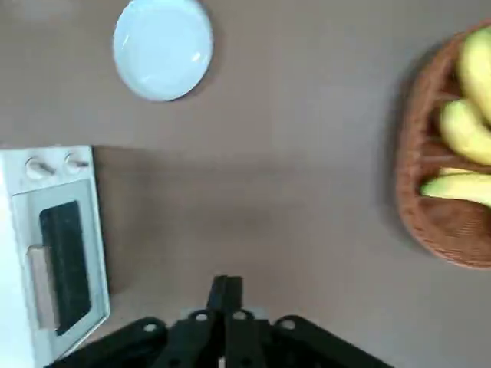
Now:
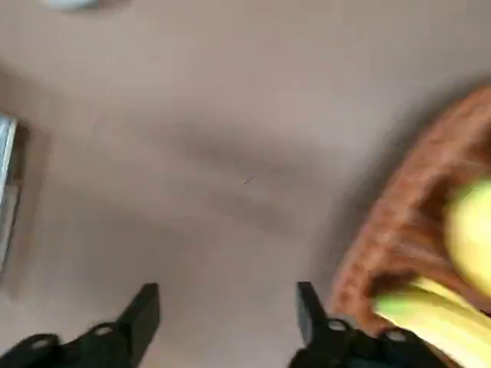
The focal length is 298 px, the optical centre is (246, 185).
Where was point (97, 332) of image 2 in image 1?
on the gripper
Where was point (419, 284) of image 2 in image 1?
[443, 172]
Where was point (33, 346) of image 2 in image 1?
on the gripper
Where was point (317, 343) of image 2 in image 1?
on the gripper
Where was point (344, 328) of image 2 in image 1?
on the gripper
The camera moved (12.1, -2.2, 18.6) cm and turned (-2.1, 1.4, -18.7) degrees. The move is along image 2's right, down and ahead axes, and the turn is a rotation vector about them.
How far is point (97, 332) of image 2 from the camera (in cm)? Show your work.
In image 1: it moves with the camera, so can't triangulate
Depth by eye ≈ 9.9 cm
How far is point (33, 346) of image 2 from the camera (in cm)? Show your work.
In image 1: it moves with the camera, so can't triangulate
Depth by eye ≈ 9.2 cm
